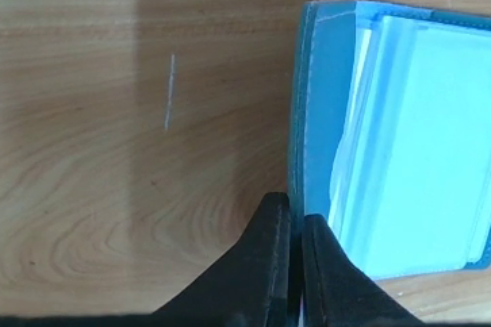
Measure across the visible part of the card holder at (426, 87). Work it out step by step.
Physical span ~ 9.5 cm
Opposite edges: (420, 272), (454, 12)
Span in the image = sqrt((454 - 420)**2 + (272 - 12)**2) = 262 px
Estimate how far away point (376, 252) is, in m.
0.207
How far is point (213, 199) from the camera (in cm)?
19.0
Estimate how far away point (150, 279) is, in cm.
19.0
